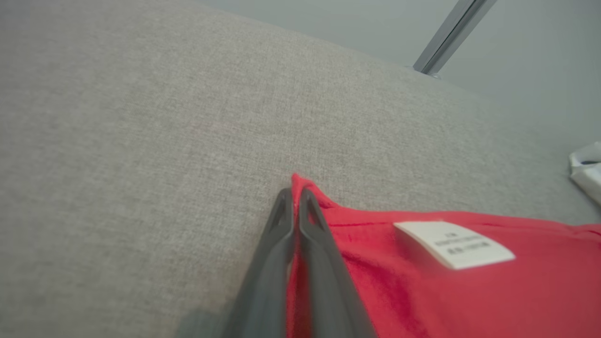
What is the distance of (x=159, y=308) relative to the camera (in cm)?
7.1

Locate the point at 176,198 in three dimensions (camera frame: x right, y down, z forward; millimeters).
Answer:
(-48, 14, 91)

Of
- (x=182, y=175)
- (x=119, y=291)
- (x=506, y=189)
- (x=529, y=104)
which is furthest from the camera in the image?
(x=529, y=104)

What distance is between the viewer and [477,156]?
160mm

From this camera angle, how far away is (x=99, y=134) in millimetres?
99

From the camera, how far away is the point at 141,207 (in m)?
0.09

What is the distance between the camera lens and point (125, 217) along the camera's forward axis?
0.08 meters

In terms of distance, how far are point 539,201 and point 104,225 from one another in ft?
0.79

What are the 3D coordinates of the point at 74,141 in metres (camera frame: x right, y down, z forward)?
(-0.094, -0.009, 0.094)

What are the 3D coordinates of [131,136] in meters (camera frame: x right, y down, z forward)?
(-0.075, -0.012, 0.102)

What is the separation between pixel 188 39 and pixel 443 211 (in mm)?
194

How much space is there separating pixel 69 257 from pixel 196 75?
0.11m

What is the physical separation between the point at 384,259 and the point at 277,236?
47 mm

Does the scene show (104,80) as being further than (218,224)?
Yes

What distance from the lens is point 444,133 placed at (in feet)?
0.54

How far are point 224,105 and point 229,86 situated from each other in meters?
0.02

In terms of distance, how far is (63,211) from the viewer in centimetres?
7.9

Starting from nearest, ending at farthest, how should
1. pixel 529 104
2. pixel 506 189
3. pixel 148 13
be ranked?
pixel 506 189, pixel 148 13, pixel 529 104

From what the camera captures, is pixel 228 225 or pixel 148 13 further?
pixel 148 13

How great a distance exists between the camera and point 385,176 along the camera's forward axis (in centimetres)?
12.5

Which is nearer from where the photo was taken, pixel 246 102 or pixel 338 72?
pixel 246 102

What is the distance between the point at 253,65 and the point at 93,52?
0.303ft

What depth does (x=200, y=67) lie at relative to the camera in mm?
143
